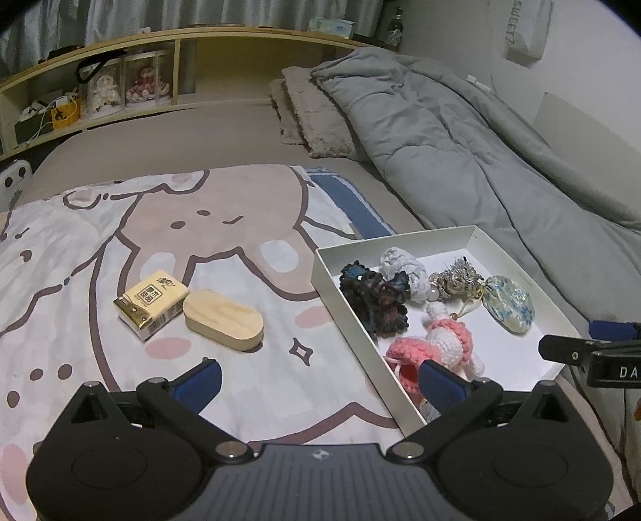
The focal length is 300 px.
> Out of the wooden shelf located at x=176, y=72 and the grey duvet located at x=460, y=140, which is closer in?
The grey duvet.
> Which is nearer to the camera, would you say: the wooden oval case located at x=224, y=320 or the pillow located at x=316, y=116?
The wooden oval case.
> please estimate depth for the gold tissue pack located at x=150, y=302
27.6 cm.
